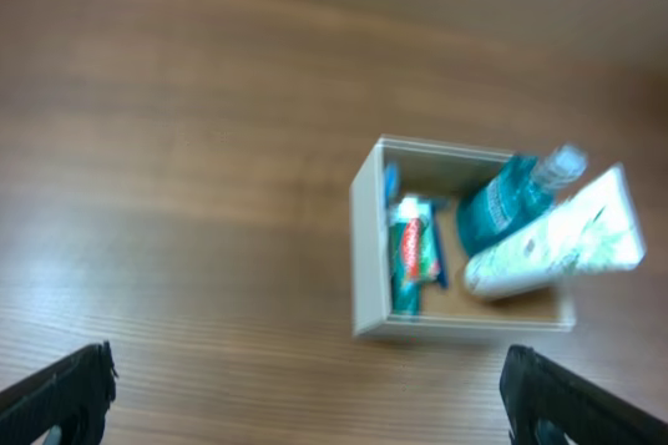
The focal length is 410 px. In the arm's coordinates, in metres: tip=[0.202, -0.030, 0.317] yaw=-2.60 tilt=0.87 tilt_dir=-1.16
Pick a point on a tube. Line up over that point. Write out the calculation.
Tube: at (581, 239)
Where the gripper would land: (255, 387)
Gap right in the image ≈ 0.248 m
Gap up in the image ≈ 0.109 m
Image right, in the arm's axes = (cos(yaw), sin(yaw)) = (cos(-2.60), sin(-2.60)) = (-0.857, -0.516)
Image up, in the arm's axes = (-sin(yaw), cos(yaw)) = (0.516, -0.857)
Move = gap right × image right + gap up × image up = 0.248 × (-0.857, -0.516) + 0.109 × (0.516, -0.857) = (-0.156, -0.221) m
New position = tip + move = (0.202, -0.030) + (-0.156, -0.221) = (0.046, -0.251) m
Distance to move = √((-0.156)² + (-0.221)²) = 0.271 m
Lined up to begin with (within 0.02 m)? 0.271 ≥ 0.02, so no
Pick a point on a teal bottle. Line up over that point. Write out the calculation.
Teal bottle: at (515, 197)
Where the gripper would land: (255, 387)
Gap right in the image ≈ 0.251 m
Gap up in the image ≈ 0.183 m
Image right, in the arm's axes = (cos(yaw), sin(yaw)) = (cos(-2.60), sin(-2.60)) = (-0.857, -0.516)
Image up, in the arm's axes = (-sin(yaw), cos(yaw)) = (0.516, -0.857)
Move = gap right × image right + gap up × image up = 0.251 × (-0.857, -0.516) + 0.183 × (0.516, -0.857) = (-0.121, -0.286) m
New position = tip + move = (0.202, -0.030) + (-0.121, -0.286) = (0.081, -0.316) m
Distance to move = √((-0.121)² + (-0.286)²) = 0.311 m
Lined up to begin with (within 0.02 m)? 0.311 ≥ 0.02, so no
